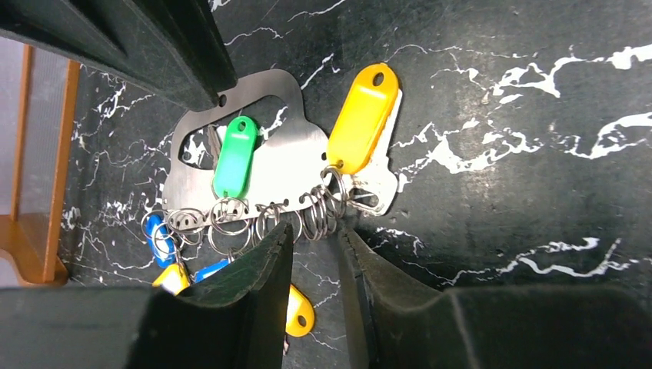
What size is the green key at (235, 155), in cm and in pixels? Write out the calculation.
Real size ≈ 4.6 cm
Edge pixels: (227, 196), (243, 116)
Size in the image = √((243 − 227)² + (196 − 116)²) = 82 px
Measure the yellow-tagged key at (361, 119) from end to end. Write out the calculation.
Real size ≈ 4.8 cm
Edge pixels: (339, 170), (386, 65)
Size in the image = √((386 − 339)² + (170 − 65)²) = 115 px
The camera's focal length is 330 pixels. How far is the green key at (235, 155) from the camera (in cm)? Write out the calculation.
Distance from the camera = focal length × real size ÷ size in the image = 330 × 4.6 ÷ 82 = 18.5 cm
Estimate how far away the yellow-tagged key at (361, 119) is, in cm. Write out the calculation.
Distance from the camera = focal length × real size ÷ size in the image = 330 × 4.8 ÷ 115 = 13.8 cm
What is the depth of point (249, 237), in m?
0.191
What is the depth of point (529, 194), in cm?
10.9
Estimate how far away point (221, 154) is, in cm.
19.4
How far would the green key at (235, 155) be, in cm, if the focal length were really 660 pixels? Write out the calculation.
Distance from the camera = focal length × real size ÷ size in the image = 660 × 4.6 ÷ 82 = 37.0 cm
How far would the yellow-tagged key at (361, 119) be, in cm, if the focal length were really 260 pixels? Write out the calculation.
Distance from the camera = focal length × real size ÷ size in the image = 260 × 4.8 ÷ 115 = 10.9 cm
